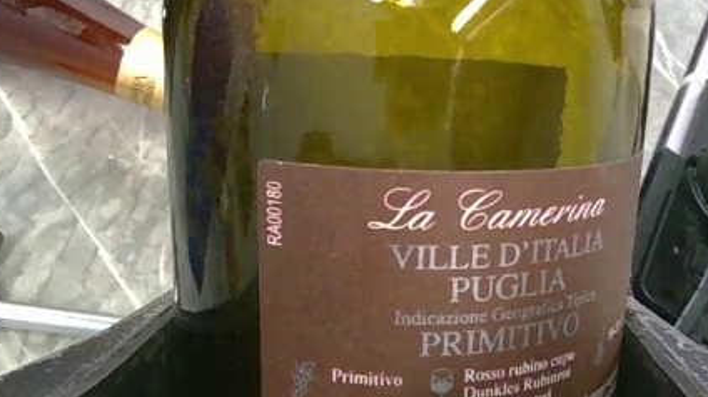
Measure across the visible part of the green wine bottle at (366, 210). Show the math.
Real span ≈ 6.3 cm
Endpoints: (172, 210), (633, 210)
Span in pixels = 633 − 172 = 461 px
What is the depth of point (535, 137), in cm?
8.5
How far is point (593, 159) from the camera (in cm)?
9.1
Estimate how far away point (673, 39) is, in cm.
51.2
